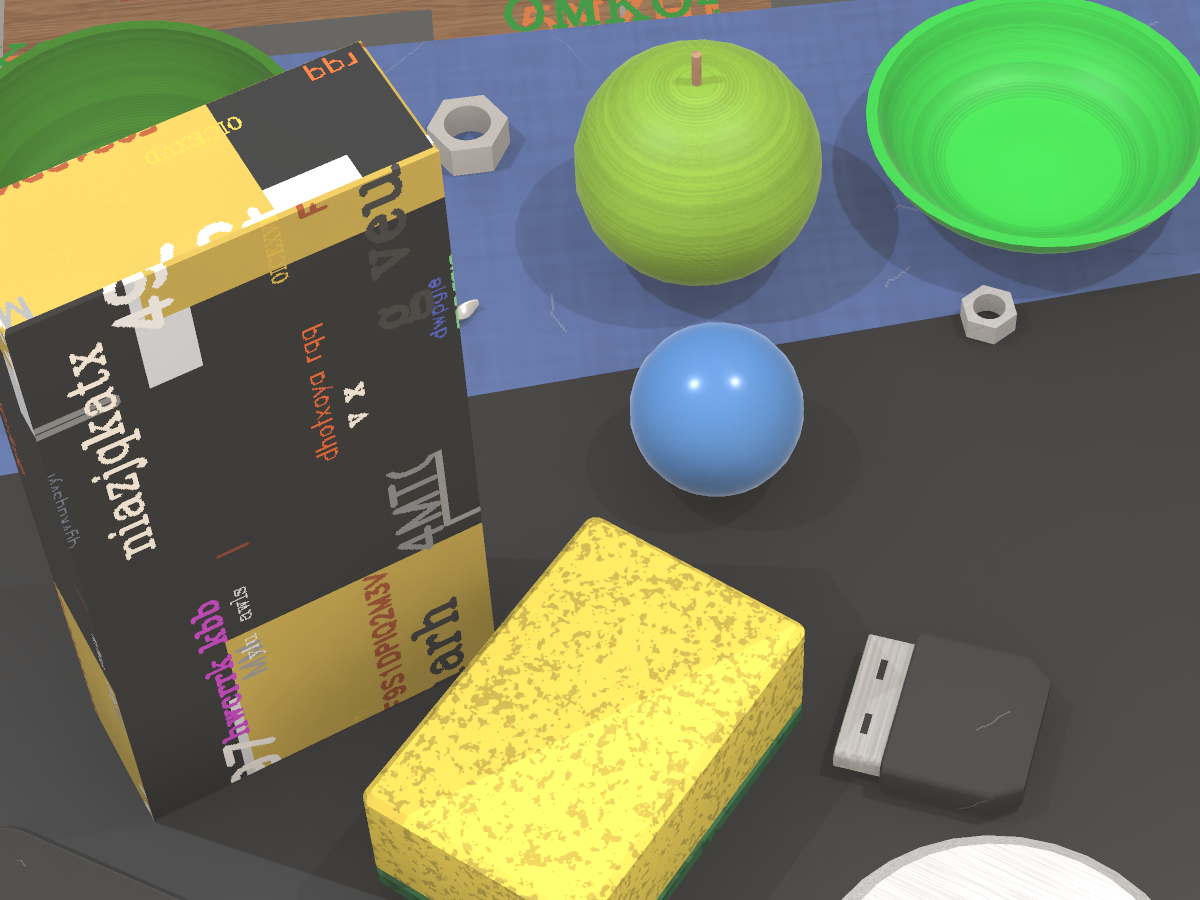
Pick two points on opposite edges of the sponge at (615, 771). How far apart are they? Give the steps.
Actual size ≈ 6.9 cm
Edges: (469, 664), (710, 841)
Size in the image = √((710 - 469)² + (841 - 664)²) = 299 px
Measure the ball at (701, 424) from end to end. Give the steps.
Actual size ≈ 4.2 cm
Edges: (655, 470), (778, 348)
Size in the image = √((778 - 655)² + (470 - 348)²) = 173 px
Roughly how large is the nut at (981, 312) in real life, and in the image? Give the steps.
Actual size ≈ 1.4 cm
Edges: (961, 307), (1015, 321)
Size in the image = √((1015 - 961)² + (321 - 307)²) = 56 px
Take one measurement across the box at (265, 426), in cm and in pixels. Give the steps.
Actual size ≈ 9.5 cm
Edges: (29, 503), (463, 363)
Size in the image = √((463 - 29)² + (503 - 363)²) = 456 px
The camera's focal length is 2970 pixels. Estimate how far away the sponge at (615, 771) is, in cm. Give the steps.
Depth = focal length × actual size / size in the image = 2970 × 6.9 / 299 = 68.5 cm
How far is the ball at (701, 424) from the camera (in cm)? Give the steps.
Depth = focal length × actual size / size in the image = 2970 × 4.2 / 173 = 72.1 cm
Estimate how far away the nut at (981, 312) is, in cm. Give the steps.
Depth = focal length × actual size / size in the image = 2970 × 1.4 / 56 = 74.2 cm
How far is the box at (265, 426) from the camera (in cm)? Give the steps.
Depth = focal length × actual size / size in the image = 2970 × 9.5 / 456 = 61.9 cm
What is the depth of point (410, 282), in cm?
59.5
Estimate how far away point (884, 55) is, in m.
0.83
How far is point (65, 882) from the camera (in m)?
0.67
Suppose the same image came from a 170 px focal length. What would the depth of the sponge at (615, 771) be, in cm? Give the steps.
Depth = focal length × actual size / size in the image = 170 × 6.9 / 299 = 3.9 cm
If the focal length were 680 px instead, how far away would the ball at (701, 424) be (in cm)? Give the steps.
Depth = focal length × actual size / size in the image = 680 × 4.2 / 173 = 16.5 cm
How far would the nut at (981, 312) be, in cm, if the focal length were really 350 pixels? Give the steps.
Depth = focal length × actual size / size in the image = 350 × 1.4 / 56 = 8.7 cm
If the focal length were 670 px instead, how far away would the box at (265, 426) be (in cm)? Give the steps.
Depth = focal length × actual size / size in the image = 670 × 9.5 / 456 = 14.0 cm
